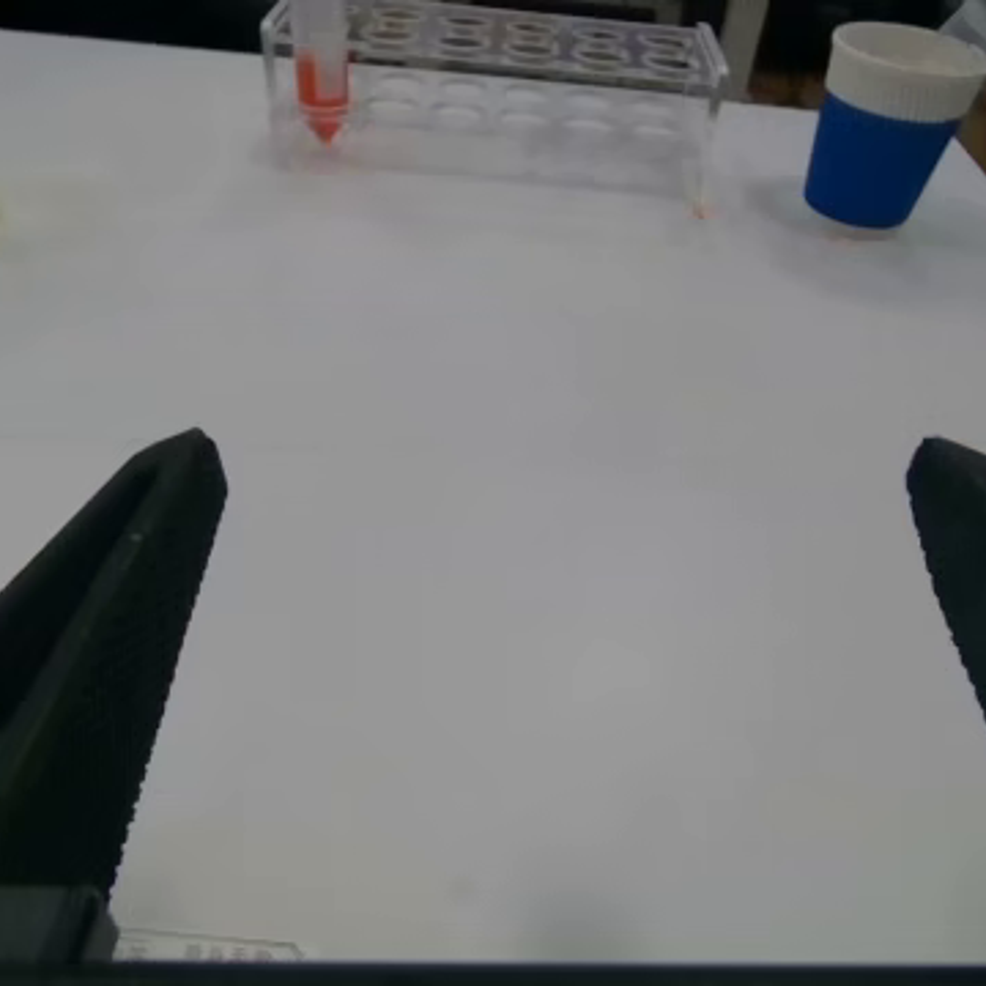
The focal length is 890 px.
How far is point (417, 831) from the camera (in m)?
0.228
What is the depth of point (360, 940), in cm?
20.8
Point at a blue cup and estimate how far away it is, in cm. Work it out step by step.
Pixel: (905, 78)
Edge pixels: (824, 115), (950, 139)
Size in pixels = √((950 − 824)² + (139 − 115)²) = 128 px
Actual size ≈ 6.3 cm
Distance from the camera = focal length × actual size / size in pixels = 890 × 6.3 / 128 = 43.8 cm
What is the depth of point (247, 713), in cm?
24.8
